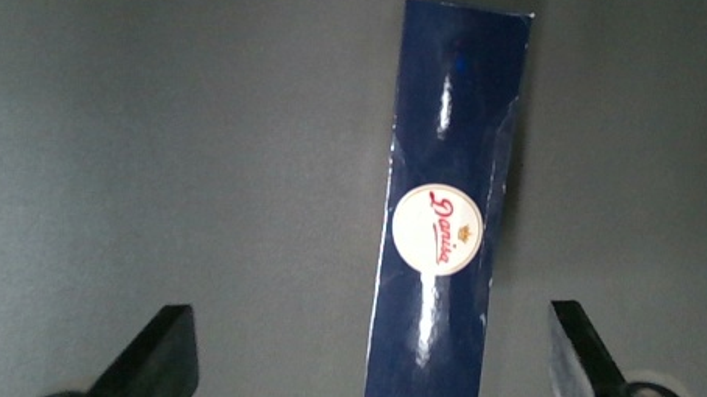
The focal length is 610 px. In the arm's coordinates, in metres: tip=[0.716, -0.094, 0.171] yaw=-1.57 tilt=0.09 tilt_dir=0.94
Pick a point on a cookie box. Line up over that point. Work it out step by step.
Cookie box: pixel (447, 212)
Going straight down, the gripper lands at: (381, 255)
Offset right in the image ~ 0.021 m
Offset up in the image ~ 0.015 m
Image right, in the arm's axes = (cos(yaw), sin(yaw)) = (cos(-1.57), sin(-1.57)) = (0.001, -1.000)
Image up, in the arm's axes = (-sin(yaw), cos(yaw)) = (1.000, 0.001)
Move = offset right * image right + offset up * image up = 0.021 * (0.001, -1.000) + 0.015 * (1.000, 0.001) = (0.015, -0.021) m
New position = tip + move = (0.716, -0.094) + (0.015, -0.021) = (0.731, -0.115) m
Distance to move = sqrt(0.015**2 + (-0.021)**2) = 0.026 m
Lined up before the move (within 0.02 m)? 0.026 >= 0.02, so no
